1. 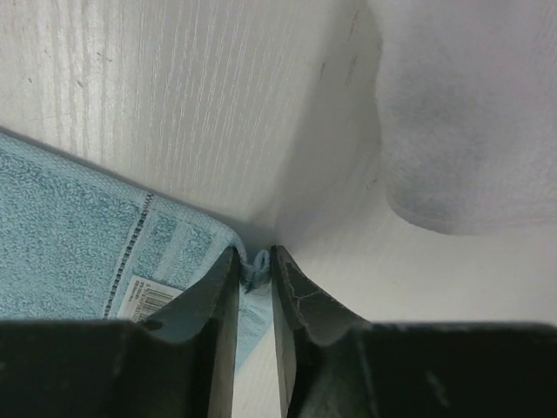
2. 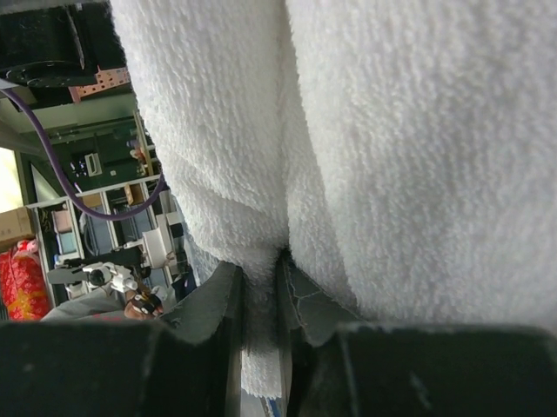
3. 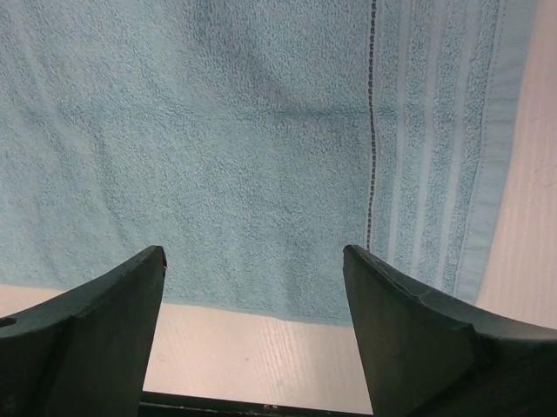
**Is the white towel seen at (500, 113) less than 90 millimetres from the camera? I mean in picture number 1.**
No.

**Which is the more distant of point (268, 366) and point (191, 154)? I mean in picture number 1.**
Point (268, 366).

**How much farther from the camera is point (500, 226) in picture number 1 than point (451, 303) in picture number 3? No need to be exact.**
55 millimetres.

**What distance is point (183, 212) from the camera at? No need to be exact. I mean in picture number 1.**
Approximately 142 millimetres.

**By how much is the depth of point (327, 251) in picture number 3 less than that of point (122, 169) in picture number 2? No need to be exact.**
3574 millimetres.

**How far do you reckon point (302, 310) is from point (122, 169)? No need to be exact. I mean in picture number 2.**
Approximately 4101 millimetres.

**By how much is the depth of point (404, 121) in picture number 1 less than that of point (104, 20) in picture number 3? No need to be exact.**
98 millimetres.

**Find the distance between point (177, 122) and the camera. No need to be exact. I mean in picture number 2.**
Approximately 95 millimetres.

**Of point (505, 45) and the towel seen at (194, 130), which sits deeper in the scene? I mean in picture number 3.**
The towel seen at (194, 130).

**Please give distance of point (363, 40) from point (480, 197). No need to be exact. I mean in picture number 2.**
Approximately 33 millimetres.

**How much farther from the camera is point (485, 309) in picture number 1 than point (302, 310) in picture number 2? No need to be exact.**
92 millimetres.

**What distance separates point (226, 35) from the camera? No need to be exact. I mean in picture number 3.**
Approximately 209 millimetres.

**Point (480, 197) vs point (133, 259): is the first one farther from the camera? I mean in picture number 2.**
No.

